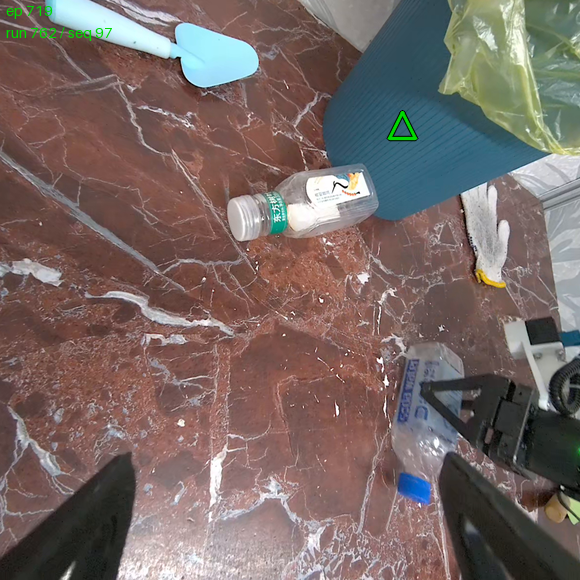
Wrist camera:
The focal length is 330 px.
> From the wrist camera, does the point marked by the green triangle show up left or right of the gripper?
Right.
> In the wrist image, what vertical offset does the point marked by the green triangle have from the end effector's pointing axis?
Up: 7.8 cm.
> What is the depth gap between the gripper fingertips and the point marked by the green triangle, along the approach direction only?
31.3 cm.
